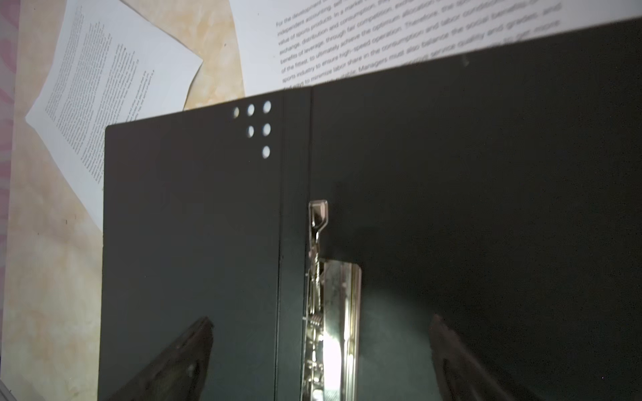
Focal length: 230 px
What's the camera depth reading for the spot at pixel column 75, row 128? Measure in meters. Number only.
0.288
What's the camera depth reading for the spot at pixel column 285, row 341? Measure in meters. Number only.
0.149
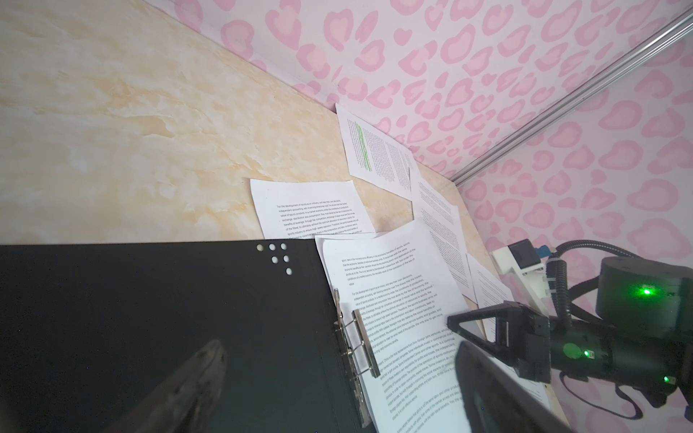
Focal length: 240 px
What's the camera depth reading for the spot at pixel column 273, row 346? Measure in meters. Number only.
0.233
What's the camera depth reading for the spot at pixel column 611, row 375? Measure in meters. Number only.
0.254
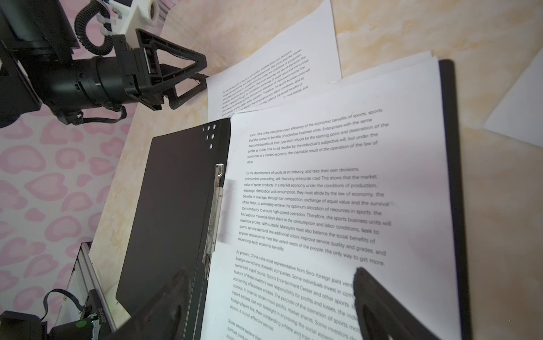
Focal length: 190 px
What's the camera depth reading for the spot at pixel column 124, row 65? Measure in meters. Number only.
0.227
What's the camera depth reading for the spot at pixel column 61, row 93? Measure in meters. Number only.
0.235
